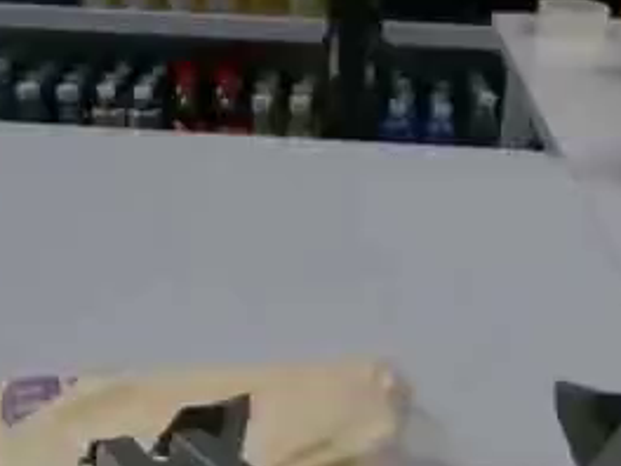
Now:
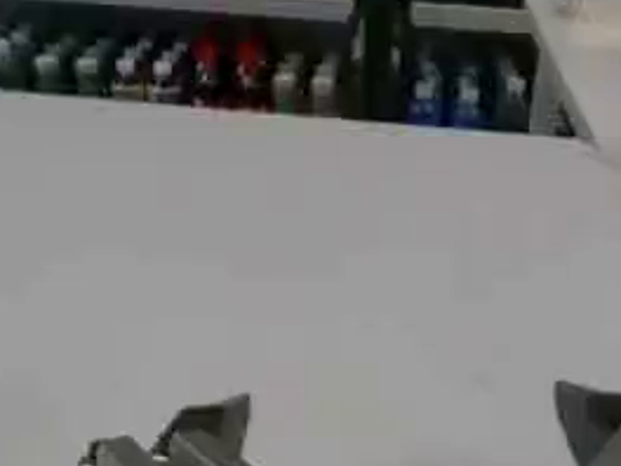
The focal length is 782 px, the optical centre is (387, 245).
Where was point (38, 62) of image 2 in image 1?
[19, 89]
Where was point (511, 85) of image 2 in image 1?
[482, 100]
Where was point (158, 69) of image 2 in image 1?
[138, 93]
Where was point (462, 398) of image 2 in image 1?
[444, 391]
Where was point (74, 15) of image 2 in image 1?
[53, 43]
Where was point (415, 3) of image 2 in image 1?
[387, 22]
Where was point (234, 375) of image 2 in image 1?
[238, 377]
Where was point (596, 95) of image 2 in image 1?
[562, 108]
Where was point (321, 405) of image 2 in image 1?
[318, 401]
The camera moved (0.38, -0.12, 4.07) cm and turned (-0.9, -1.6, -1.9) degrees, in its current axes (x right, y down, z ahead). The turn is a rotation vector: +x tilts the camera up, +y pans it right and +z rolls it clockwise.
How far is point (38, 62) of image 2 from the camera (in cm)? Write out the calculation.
Match in image 1: (19, 89)
Lens distortion: small
Corrected for the turn = (19, 89) rotated by (0.9, 1.6, 1.9) degrees = (50, 67)
Disparity in x = 50 - 38 = 12 px
Pixels from centre = 50 - 387 = -337 px
Depth = (focal length × move right - pixels from centre × move ahead) / disparity = (782 × 0.38 - (-337) × 4.07) / 12 = (297.16 - (-1371.59)) / 12 = 1668.75 / 12 = 139.1 cm
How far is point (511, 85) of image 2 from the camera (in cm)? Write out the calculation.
Match in image 1: (482, 100)
Lens distortion: small
Corrected for the turn = (482, 100) rotated by (0.9, 1.6, 1.9) degrees = (510, 90)
Disparity in y = 90 - 85 = 5 px, too small to triangulate
Estimated depth ≈ 140.2 cm
